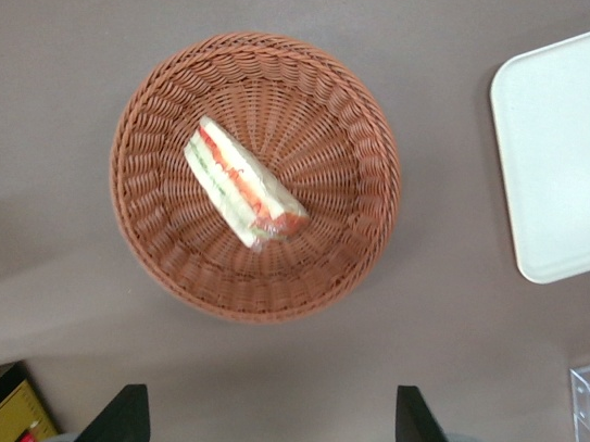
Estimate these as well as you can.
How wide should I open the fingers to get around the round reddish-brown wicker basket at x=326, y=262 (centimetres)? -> 28.9 centimetres
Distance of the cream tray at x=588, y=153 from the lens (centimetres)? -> 47.6 centimetres
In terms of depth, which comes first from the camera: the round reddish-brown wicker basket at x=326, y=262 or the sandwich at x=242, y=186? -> the sandwich
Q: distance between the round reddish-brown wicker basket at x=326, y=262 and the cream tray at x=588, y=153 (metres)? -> 0.322 metres
